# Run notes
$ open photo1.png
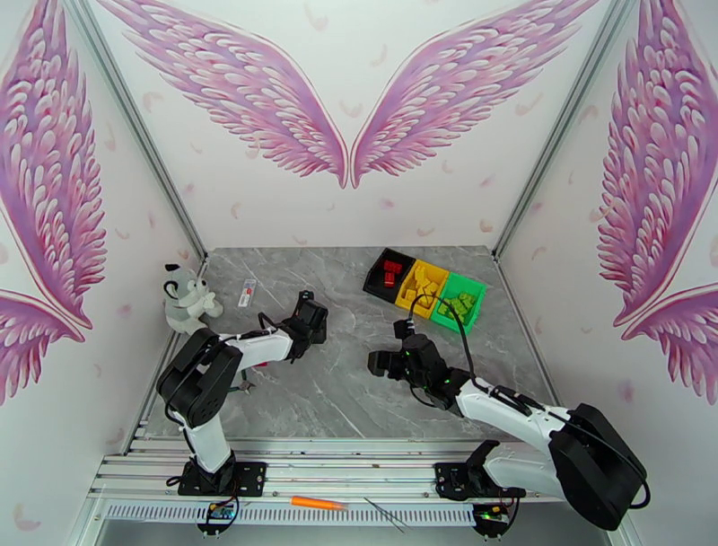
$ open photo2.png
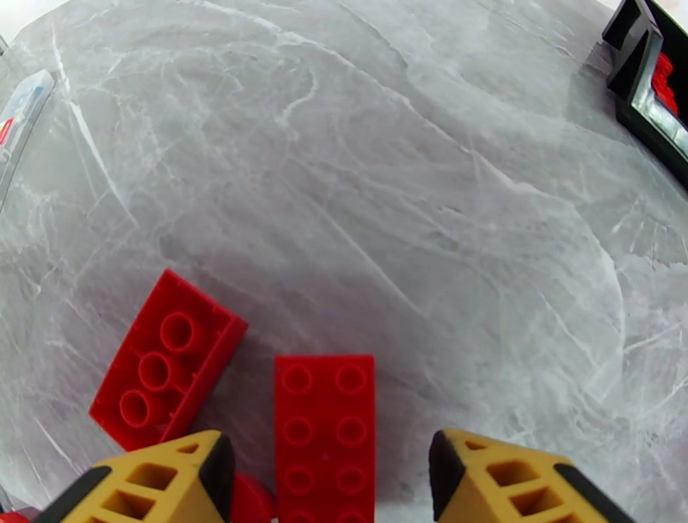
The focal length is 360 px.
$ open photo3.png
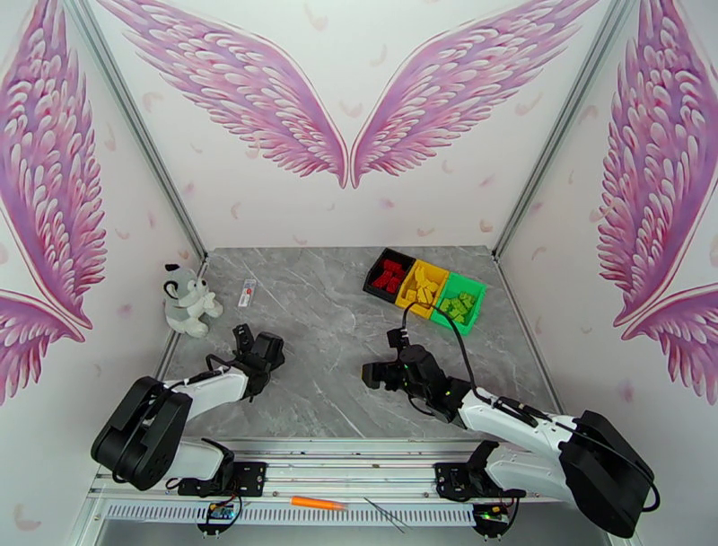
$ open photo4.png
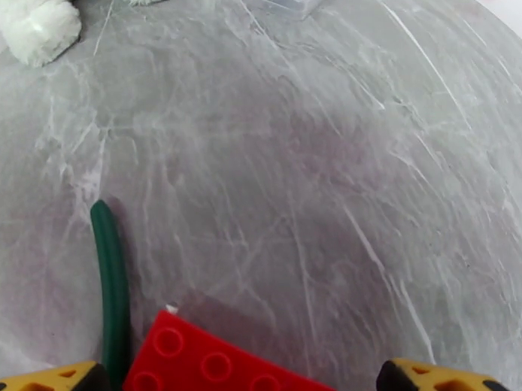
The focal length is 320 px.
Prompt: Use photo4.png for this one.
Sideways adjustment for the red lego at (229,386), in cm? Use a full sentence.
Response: Measured left/right from the fingertips, the red lego at (229,386) sits 0.7 cm to the left.

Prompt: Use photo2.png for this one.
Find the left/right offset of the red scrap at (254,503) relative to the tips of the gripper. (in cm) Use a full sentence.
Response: Centering the tool tip on the red scrap at (254,503) calls for a sideways translation of 2.7 cm to the left.

